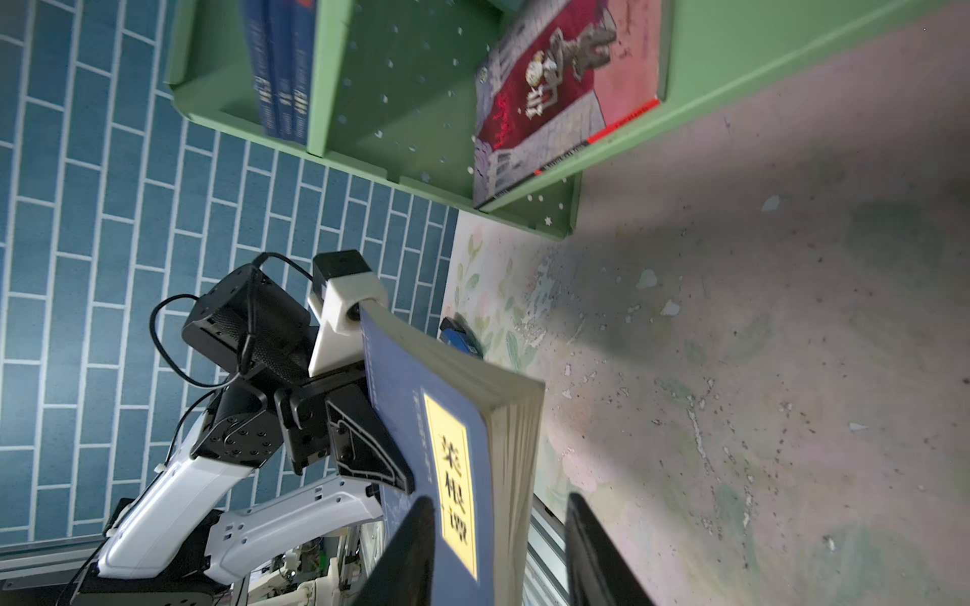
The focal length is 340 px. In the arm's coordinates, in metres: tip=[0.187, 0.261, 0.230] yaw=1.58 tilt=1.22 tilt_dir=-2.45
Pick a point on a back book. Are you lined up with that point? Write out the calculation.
Back book: pixel (574, 72)
Where the gripper would land if it went straight down: (814, 478)
Error right in the picture ≈ -0.016 m
Error up in the picture ≈ 0.231 m
Picture right, in the arm's axes = (cos(yaw), sin(yaw)) = (cos(1.58), sin(1.58)) = (-0.009, 1.000)
Picture up, in the arm's axes = (-sin(yaw), cos(yaw)) = (-1.000, -0.009)
Move = error right × picture right + error up × picture up = -0.016 × (-0.009, 1.000) + 0.231 × (-1.000, -0.009) = (-0.231, -0.018) m
Goal = tip + move = (0.187, 0.261) + (-0.231, -0.018) = (-0.044, 0.243) m
Length of the move = √((-0.231)² + (-0.018)²) = 0.232 m
Lined up (within 0.02 m)? 0.232 ≥ 0.02, so no
